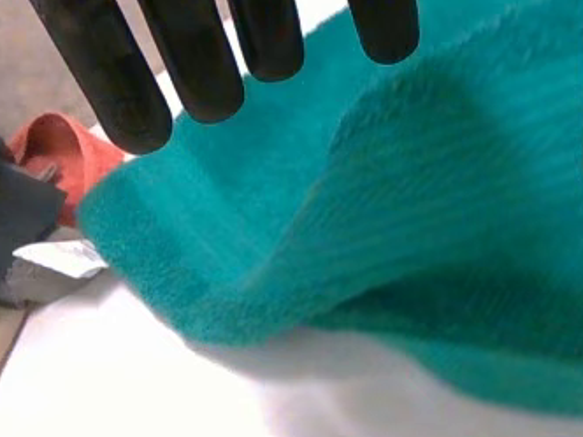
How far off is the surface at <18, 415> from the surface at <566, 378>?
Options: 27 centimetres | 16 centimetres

27 centimetres

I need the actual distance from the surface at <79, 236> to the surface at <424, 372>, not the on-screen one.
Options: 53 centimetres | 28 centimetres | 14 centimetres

28 centimetres

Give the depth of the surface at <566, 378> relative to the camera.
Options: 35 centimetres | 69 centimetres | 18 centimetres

18 centimetres

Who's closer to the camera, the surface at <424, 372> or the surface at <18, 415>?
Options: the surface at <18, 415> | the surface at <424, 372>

the surface at <424, 372>

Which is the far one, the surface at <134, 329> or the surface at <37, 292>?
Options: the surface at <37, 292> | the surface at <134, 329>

the surface at <37, 292>

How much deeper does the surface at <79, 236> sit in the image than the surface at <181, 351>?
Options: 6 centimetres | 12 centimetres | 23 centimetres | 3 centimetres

12 centimetres

